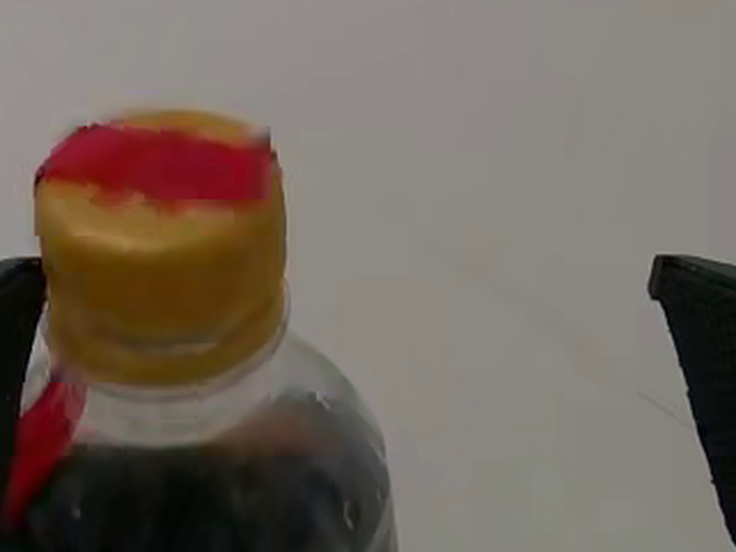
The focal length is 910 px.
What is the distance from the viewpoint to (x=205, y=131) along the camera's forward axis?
104mm

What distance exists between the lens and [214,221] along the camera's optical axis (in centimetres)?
9.6

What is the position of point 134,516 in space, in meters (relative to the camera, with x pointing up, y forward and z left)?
(-0.030, 0.114, 0.029)

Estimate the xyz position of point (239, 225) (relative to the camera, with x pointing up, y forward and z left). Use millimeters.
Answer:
(5, 97, 14)

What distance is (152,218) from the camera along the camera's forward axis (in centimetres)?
9.5

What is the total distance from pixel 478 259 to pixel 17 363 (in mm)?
307

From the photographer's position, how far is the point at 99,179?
0.097 metres

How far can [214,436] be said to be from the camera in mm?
114

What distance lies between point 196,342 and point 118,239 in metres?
0.015

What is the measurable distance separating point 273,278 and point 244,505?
0.102 ft

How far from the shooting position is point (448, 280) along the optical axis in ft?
1.232

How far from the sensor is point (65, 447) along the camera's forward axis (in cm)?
11.3

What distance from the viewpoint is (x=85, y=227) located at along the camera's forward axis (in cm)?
9.4

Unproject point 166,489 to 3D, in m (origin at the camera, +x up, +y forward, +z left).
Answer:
(-0.027, 0.114, 0.025)

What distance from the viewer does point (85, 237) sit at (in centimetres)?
9.4
